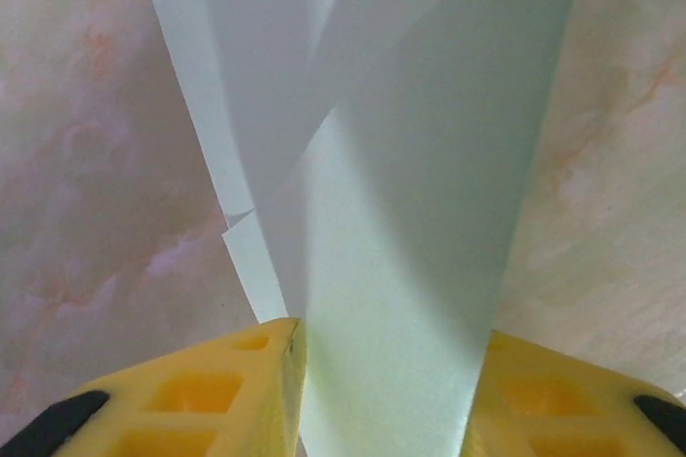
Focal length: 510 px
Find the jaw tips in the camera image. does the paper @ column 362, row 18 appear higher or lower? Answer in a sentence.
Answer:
In the camera image, the paper @ column 362, row 18 appears higher than the jaw tips.
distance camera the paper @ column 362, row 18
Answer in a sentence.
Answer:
The image puts the paper at a depth of 108 millimetres.
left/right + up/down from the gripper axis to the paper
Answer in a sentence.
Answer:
The alignment correction needed for the paper in the tool frame is 1 millimetre to the left and 45 millimetres up.
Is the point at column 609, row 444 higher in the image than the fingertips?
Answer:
No.
